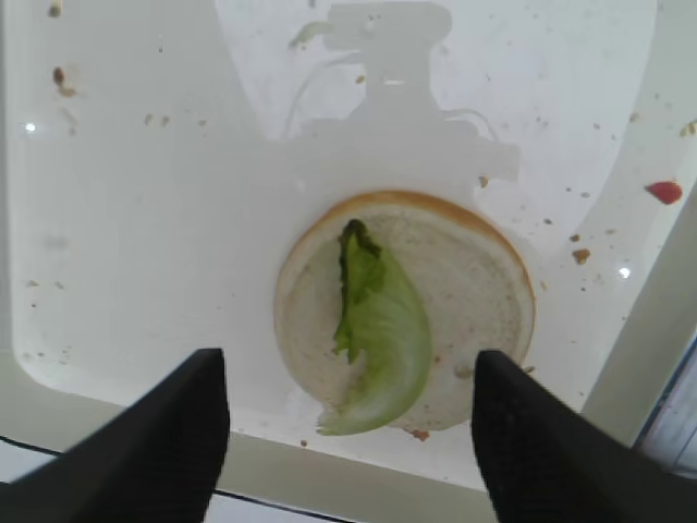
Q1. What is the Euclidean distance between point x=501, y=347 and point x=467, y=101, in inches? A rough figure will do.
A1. 3

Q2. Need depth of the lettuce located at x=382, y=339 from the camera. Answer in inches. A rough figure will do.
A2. 7

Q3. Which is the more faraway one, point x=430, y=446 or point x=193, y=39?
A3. point x=430, y=446

